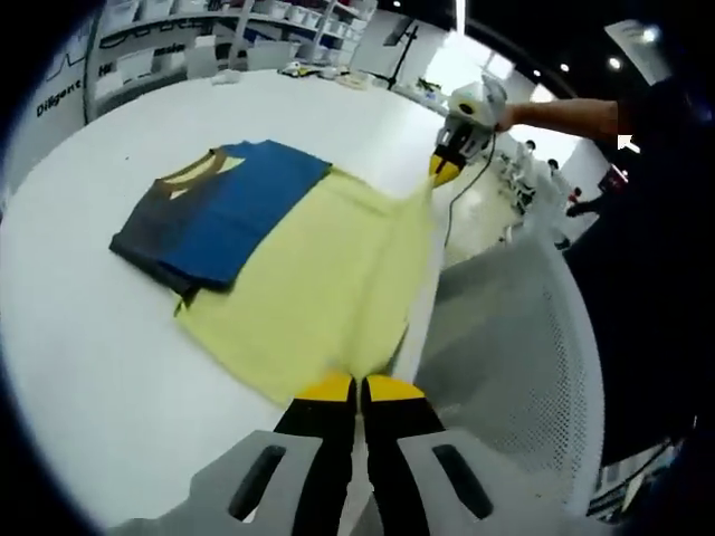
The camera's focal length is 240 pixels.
Input: Assess if the garment seen at <324, 279> is at a larger distance from the camera than pixel <336, 79>.
Output: no
Input: Tell me how far into the scene pixel <213, 429> sits, measured from the camera. Measure in millimeters.
Output: I'd say 128 millimetres.
Input: How far from the camera would you say pixel <159, 260> is? Measure in millimeters.
Output: Somewhere near 174 millimetres.
Input: What's the depth to pixel <198, 178>? Measure in millimeters.
Output: Looks like 271 millimetres.
Input: I'd like the distance from the camera to pixel <458, 270>. Measure in millimeters.
Output: Roughly 324 millimetres from the viewpoint.
Input: Please tell me the depth of pixel <554, 302> as seen from the camera. Measure in millimeters.
Output: That's 186 millimetres.
